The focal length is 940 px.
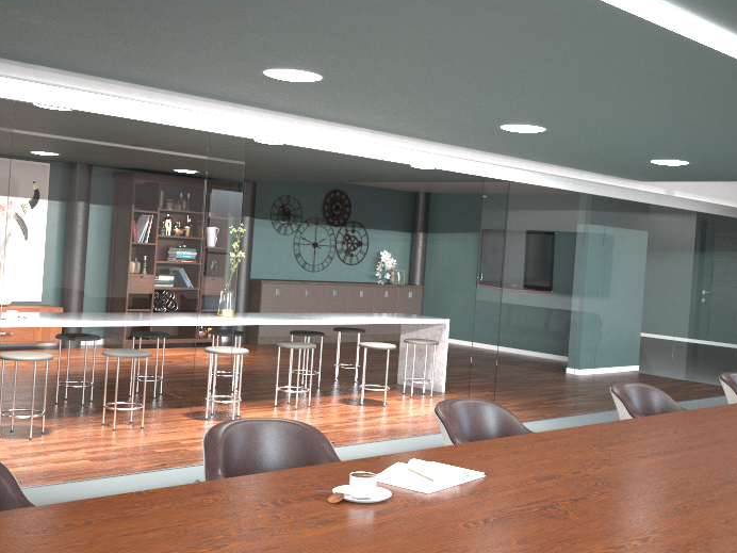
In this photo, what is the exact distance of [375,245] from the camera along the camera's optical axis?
13930 mm

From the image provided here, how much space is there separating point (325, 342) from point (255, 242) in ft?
5.46

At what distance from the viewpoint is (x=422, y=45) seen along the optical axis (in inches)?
128

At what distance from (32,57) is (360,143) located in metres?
2.16

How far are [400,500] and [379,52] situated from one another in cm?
176

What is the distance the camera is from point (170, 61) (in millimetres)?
3941

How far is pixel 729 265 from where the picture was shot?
920 centimetres

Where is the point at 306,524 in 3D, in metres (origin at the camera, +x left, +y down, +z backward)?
(0.14, 0.54, -2.08)

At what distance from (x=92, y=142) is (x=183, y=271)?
0.82 metres

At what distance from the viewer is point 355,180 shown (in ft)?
33.3

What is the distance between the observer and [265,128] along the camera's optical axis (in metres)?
5.29

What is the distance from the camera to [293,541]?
1.96 metres

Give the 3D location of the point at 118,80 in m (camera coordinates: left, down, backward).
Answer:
(1.18, -0.93, -4.55)

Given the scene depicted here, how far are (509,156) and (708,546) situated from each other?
4.72 metres

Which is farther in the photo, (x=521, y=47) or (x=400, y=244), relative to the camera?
(x=400, y=244)

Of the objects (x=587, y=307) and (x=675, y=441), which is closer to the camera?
(x=675, y=441)

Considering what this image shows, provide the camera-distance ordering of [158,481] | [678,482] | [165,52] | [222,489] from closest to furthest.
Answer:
[222,489] → [678,482] → [165,52] → [158,481]

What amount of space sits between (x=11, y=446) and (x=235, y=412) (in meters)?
2.89

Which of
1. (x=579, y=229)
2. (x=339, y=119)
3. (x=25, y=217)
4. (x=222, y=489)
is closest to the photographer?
(x=222, y=489)

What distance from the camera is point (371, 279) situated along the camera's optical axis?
1392cm

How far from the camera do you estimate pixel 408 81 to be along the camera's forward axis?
397 cm

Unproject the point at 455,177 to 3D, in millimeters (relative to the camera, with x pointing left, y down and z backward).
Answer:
(-809, -922, -8742)

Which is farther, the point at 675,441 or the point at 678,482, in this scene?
the point at 675,441
